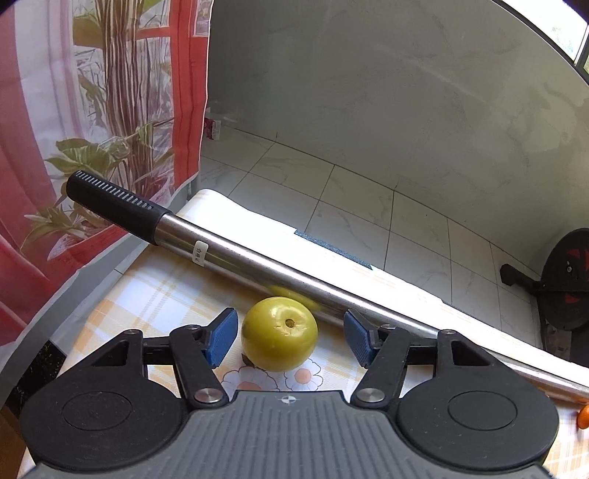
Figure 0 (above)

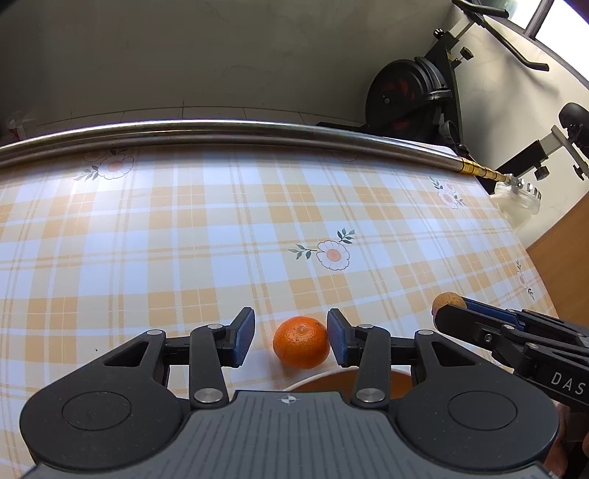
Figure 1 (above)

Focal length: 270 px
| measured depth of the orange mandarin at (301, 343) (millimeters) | 157 |
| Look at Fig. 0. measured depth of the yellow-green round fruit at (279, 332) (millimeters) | 148 |
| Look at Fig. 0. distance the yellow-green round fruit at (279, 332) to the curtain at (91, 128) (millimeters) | 450 |
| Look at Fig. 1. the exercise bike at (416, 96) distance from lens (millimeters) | 910 |
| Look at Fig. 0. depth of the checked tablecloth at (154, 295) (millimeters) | 183 |
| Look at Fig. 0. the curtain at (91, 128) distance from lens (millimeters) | 339 |
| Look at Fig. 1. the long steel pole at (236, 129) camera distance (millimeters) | 268 |
